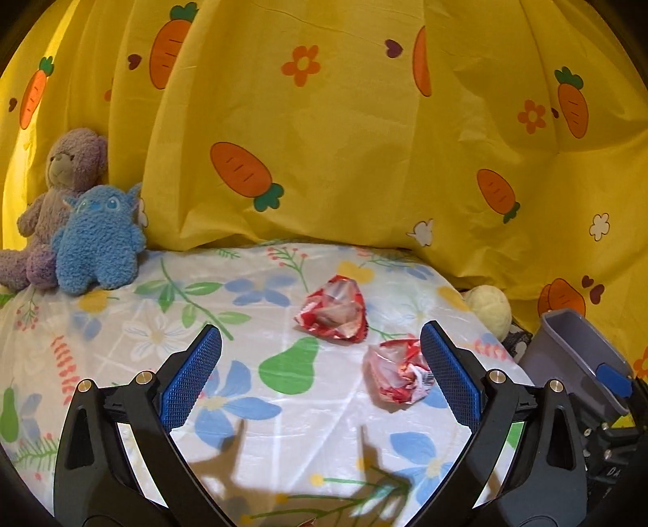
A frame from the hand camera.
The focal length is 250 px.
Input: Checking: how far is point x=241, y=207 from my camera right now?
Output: 46.0 cm
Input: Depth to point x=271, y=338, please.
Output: 28.3 cm
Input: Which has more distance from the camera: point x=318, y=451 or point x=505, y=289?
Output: point x=505, y=289
